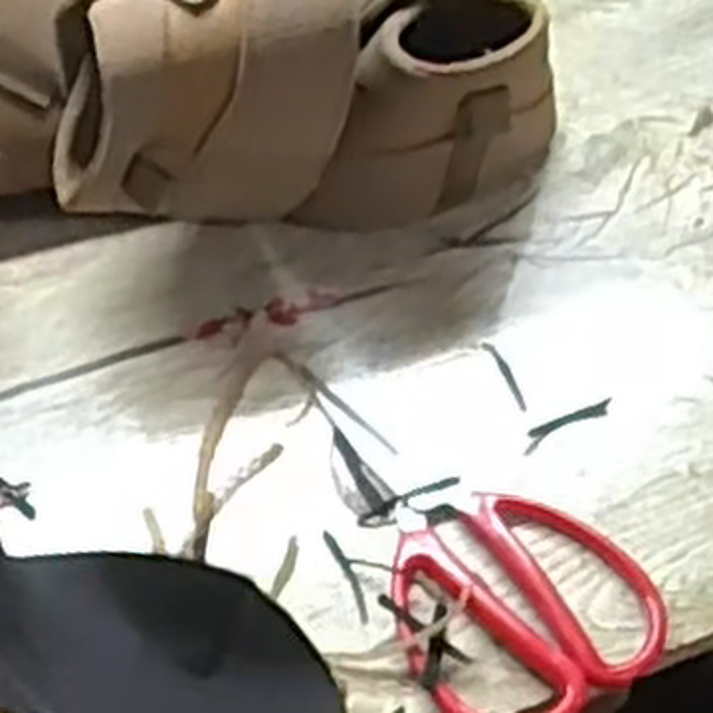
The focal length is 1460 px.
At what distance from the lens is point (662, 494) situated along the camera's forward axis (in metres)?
0.61

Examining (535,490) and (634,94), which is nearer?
(535,490)

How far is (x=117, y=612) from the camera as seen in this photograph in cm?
45.7

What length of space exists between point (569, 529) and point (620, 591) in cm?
3.2

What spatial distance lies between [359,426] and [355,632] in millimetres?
100

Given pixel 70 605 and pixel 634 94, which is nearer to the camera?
pixel 70 605

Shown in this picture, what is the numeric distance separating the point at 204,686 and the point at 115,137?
23.7 centimetres

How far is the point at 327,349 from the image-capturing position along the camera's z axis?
25.73 inches

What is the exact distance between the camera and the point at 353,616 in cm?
56.1

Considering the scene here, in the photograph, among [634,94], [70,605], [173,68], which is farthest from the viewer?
[634,94]

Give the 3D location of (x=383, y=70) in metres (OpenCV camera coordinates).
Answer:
(0.012, -0.124, 0.636)

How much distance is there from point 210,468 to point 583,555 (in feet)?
0.52

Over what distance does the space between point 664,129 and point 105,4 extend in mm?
323

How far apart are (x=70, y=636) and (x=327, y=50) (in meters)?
0.27

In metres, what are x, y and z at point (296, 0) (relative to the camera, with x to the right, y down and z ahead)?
(-0.024, -0.143, 0.589)

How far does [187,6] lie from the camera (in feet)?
1.90

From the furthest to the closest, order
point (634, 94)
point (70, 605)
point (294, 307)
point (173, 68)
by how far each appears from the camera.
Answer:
point (634, 94) > point (294, 307) > point (173, 68) > point (70, 605)

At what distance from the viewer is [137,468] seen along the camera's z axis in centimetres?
60.5

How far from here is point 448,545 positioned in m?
0.58

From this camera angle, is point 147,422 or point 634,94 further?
point 634,94

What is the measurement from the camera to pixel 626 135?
2.502ft

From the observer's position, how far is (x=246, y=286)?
0.68 meters

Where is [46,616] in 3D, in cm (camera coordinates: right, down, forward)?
(-9.6, 8.1, 45.4)
